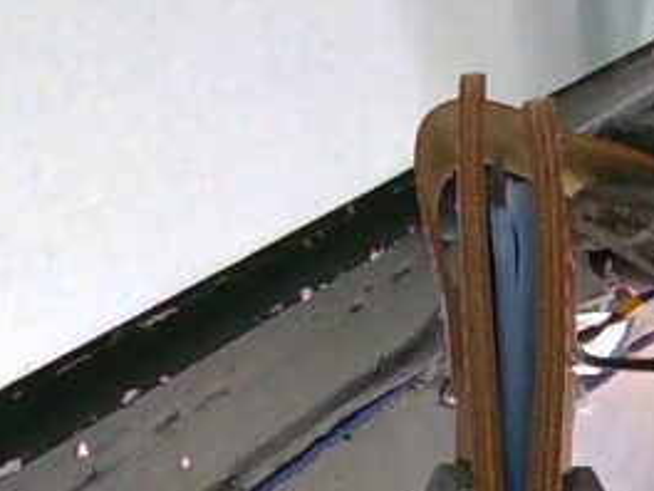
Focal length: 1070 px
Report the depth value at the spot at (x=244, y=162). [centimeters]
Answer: 29.9
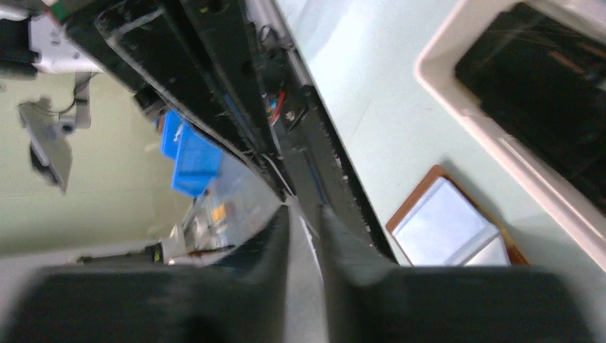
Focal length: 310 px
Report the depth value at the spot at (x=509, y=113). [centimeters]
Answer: 24.0
